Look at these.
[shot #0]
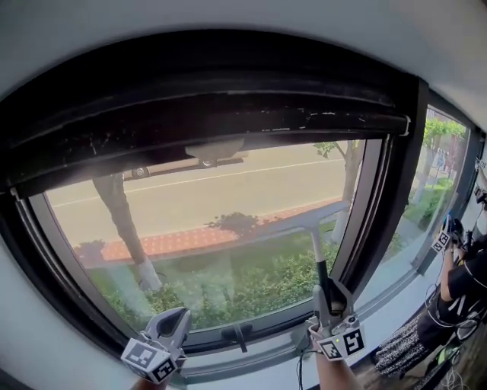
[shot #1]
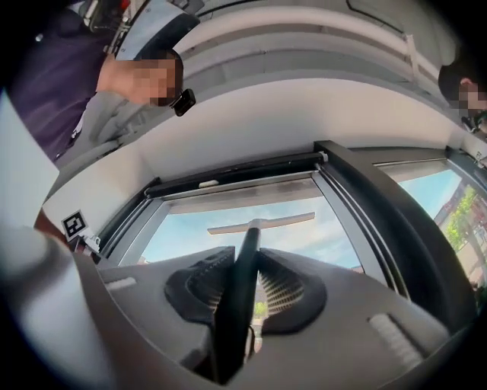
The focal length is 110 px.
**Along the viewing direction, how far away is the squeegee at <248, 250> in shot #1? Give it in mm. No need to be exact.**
111 millimetres

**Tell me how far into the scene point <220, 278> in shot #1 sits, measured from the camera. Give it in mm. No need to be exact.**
82 millimetres

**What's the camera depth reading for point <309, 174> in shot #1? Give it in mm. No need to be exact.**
382 millimetres

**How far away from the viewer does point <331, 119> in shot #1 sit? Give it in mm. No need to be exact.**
344 millimetres

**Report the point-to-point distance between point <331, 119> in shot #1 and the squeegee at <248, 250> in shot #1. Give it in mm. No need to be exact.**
535 millimetres

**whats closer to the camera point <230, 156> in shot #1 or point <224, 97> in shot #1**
point <224, 97> in shot #1

